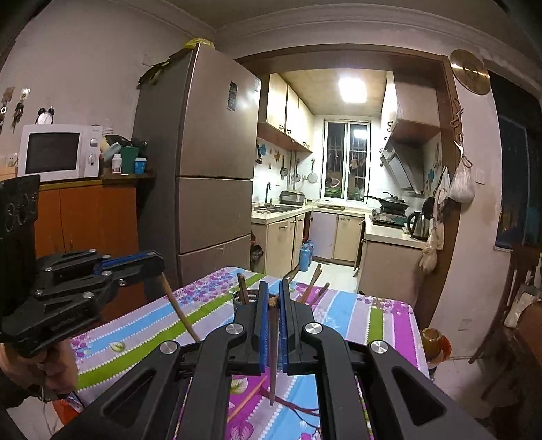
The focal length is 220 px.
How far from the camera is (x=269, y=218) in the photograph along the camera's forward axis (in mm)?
1824

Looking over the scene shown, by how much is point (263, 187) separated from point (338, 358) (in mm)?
2777

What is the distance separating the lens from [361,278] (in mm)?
1503

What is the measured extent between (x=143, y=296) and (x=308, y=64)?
6.379 ft

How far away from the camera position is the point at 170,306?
1.833 ft

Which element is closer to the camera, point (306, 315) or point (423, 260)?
point (306, 315)

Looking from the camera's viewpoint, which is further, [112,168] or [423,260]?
[423,260]

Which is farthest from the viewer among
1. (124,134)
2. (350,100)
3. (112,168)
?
(350,100)

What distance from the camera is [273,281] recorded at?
2.641ft

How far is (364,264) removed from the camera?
1.484 meters

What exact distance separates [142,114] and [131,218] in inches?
25.97

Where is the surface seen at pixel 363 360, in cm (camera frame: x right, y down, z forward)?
(3.5, 5.2, 6.2)

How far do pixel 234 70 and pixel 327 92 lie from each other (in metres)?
1.853

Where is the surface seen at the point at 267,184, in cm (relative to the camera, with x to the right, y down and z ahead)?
(-3.9, -44.2, 266.5)

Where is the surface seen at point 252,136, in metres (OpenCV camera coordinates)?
(-0.111, -0.517, 1.253)

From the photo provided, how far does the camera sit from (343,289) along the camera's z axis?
7.350 ft

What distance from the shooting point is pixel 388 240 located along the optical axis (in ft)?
4.534

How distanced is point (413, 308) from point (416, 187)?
1129mm

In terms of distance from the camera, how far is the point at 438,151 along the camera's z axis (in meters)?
1.264

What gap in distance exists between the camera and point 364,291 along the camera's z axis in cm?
150.3

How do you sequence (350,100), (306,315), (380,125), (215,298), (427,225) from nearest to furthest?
(306,315) → (215,298) → (427,225) → (350,100) → (380,125)

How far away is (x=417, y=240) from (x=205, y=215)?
1453mm

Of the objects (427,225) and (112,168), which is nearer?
(112,168)
